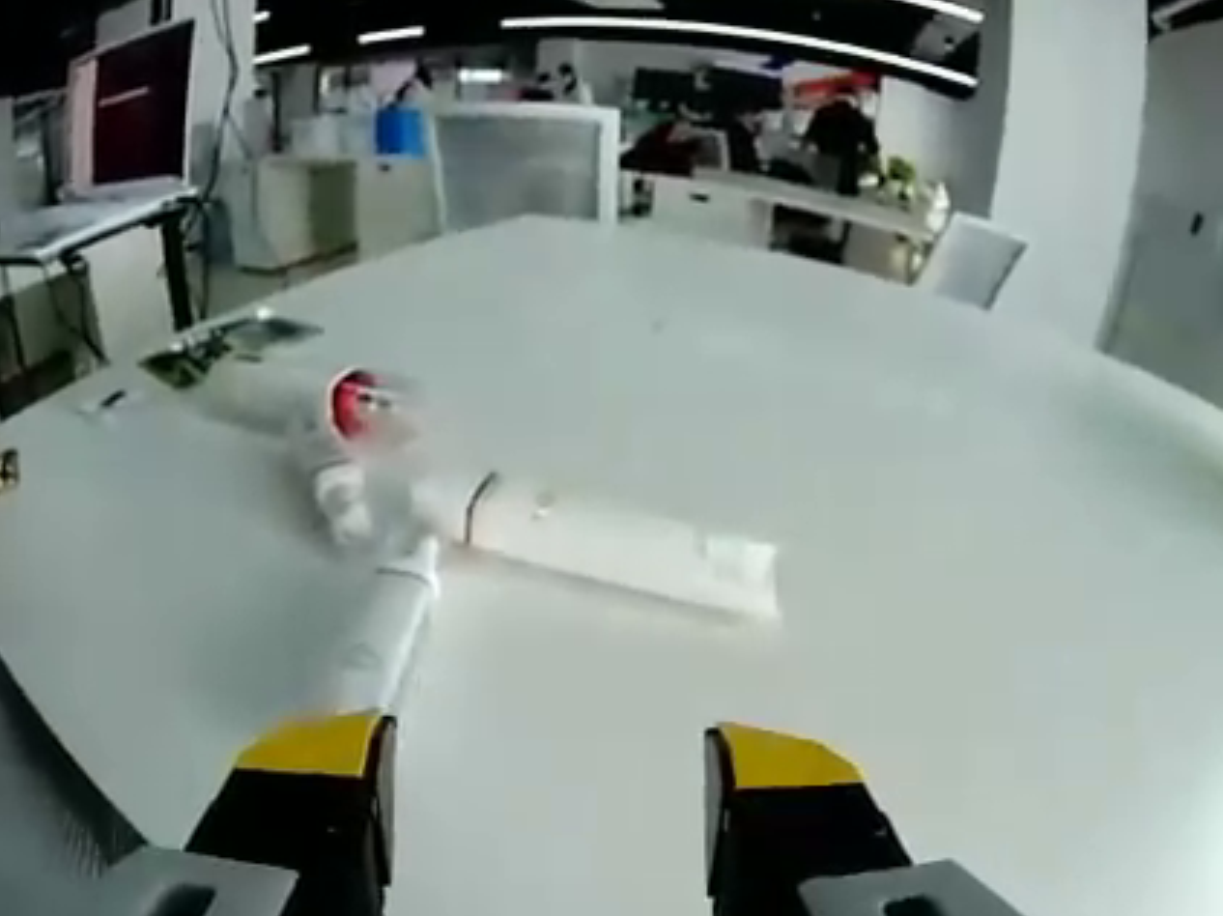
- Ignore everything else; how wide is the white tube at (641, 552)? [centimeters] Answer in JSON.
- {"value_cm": 3.6}
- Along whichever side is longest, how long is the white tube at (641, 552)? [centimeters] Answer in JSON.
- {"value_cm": 17.9}
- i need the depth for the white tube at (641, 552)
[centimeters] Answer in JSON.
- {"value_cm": 28.3}
